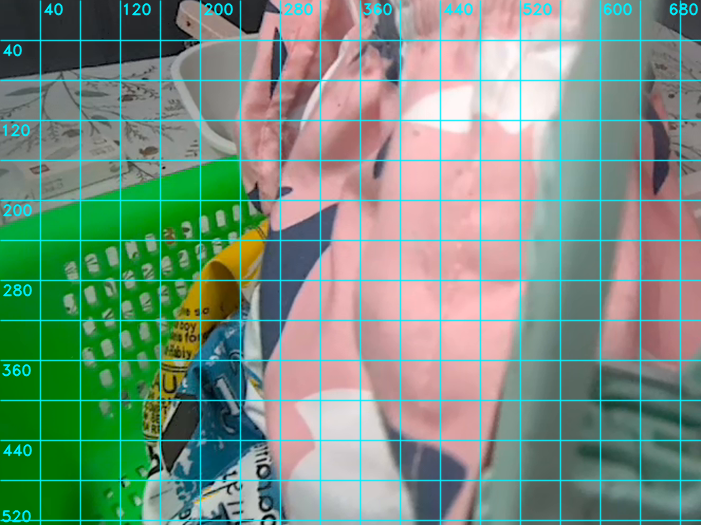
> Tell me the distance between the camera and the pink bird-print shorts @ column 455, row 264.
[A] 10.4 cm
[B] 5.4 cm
[A] 10.4 cm
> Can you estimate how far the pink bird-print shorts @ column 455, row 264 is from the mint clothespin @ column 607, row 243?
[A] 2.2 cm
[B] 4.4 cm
[B] 4.4 cm
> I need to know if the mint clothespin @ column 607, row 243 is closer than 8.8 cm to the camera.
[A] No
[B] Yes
[B] Yes
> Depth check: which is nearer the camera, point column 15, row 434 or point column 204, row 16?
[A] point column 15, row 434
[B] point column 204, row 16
[A] point column 15, row 434
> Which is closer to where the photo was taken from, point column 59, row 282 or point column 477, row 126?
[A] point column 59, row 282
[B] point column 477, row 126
[B] point column 477, row 126
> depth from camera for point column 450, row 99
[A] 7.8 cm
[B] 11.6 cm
[B] 11.6 cm
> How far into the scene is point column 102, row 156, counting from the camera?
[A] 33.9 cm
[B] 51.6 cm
[B] 51.6 cm
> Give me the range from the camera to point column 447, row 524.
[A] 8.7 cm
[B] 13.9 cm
[A] 8.7 cm
